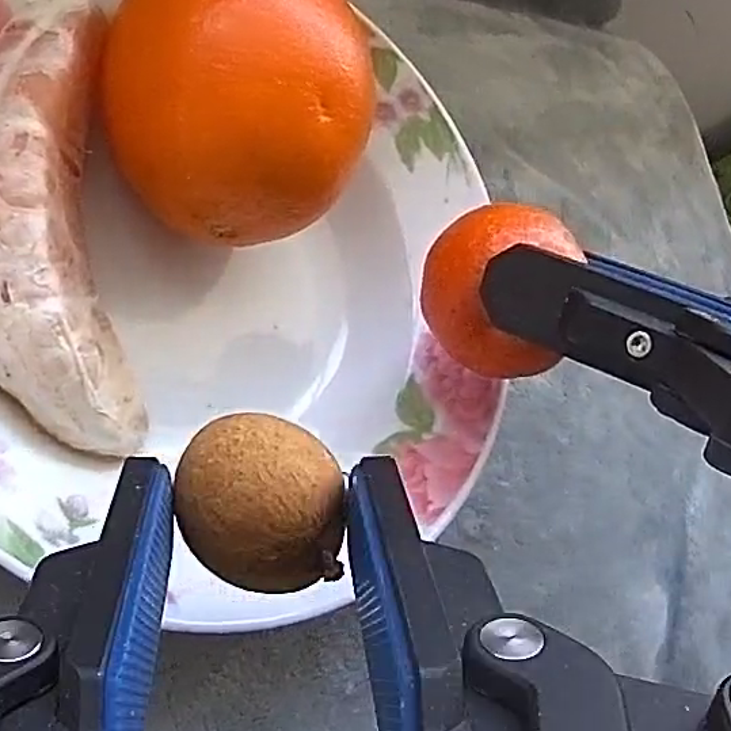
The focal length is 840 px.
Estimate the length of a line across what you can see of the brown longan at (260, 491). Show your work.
Physical size ≈ 2.7 cm
Edge pixels: (260, 414), (260, 594)
Apparent size = 594 − 414 = 180 px
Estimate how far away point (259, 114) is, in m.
0.172
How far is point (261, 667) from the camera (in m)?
0.187
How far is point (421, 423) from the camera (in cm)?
21.1
